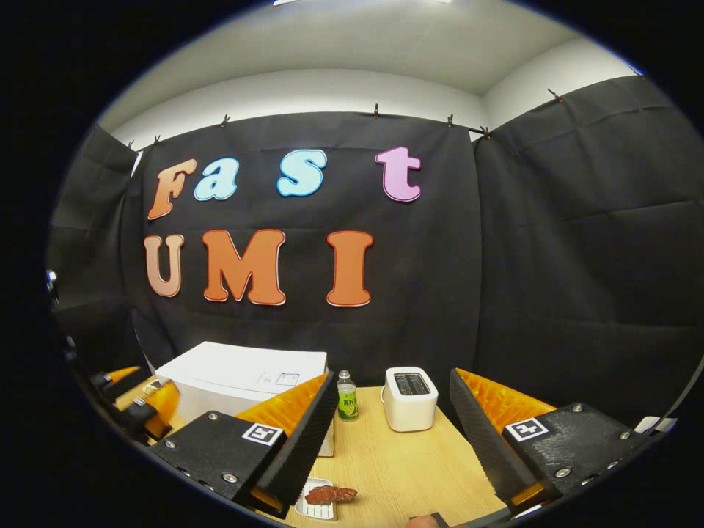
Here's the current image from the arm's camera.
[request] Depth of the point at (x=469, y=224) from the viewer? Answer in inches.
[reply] About 36.2 inches
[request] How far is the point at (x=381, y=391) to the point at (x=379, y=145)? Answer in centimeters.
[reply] About 116.9 centimeters
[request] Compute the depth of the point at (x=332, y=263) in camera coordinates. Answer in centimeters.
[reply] About 89.4 centimeters
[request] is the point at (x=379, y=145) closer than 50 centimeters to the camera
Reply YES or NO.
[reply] NO
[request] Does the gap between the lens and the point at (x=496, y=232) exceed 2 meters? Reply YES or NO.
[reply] NO
